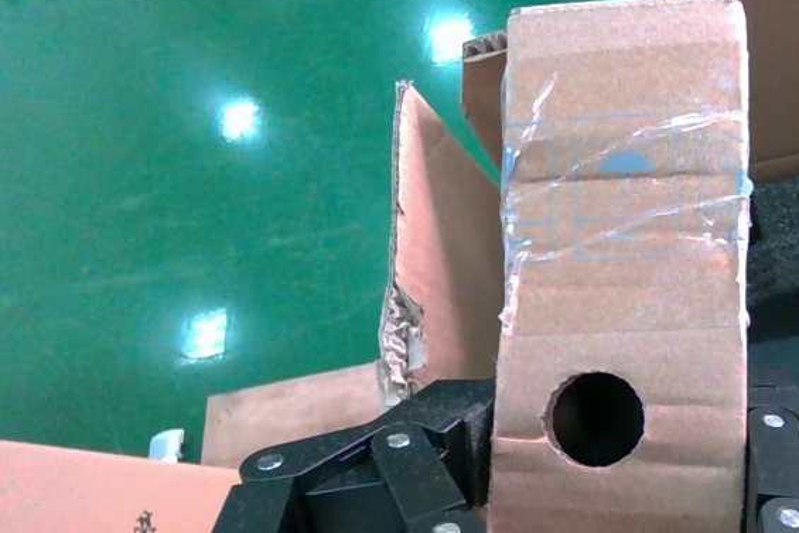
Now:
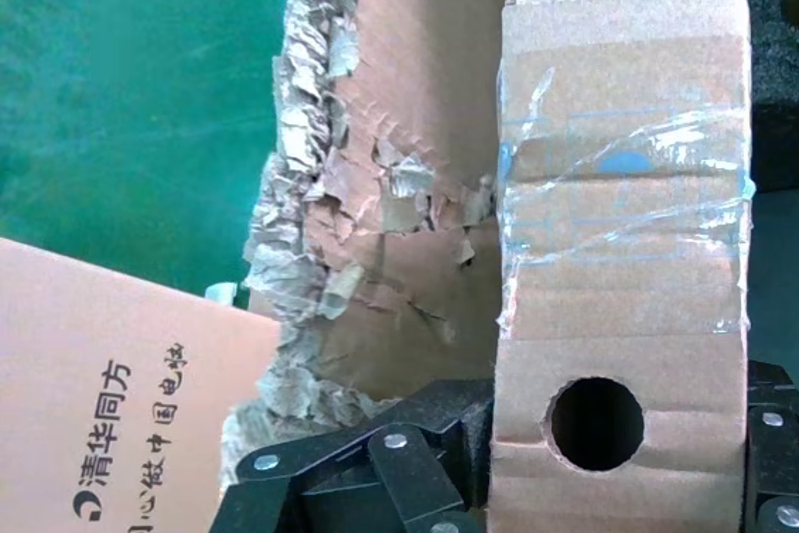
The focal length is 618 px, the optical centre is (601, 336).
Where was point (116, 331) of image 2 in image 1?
[87, 509]
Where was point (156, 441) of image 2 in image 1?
out of view
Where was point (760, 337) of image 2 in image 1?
hidden
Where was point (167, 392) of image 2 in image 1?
out of view
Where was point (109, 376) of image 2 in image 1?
out of view
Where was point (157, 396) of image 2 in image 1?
out of view
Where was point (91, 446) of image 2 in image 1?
out of view
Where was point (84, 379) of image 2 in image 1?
out of view
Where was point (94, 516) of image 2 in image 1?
out of view
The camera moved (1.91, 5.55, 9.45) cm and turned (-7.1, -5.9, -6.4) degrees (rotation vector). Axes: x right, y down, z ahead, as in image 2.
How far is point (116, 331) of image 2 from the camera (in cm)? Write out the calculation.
In image 1: (87, 509)
Lens distortion: small
Corrected for the turn = (87, 509) rotated by (7.1, 5.9, 6.4) degrees = (185, 370)
Shift in x = 185 - 116 = 69 px
Pixels from centre = 185 - 601 = -416 px
Depth = (focal length * move right - pixels from centre * move ahead) / shift = (618 * 1.91 - (-416) * 9.45) / 69 = (1180.38 - (-3931.2)) / 69 = 5111.58 / 69 = 74.1 cm
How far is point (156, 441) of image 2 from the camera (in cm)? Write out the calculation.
In image 1: out of view, so can't triangulate
Depth by eye ≈ 79.0 cm
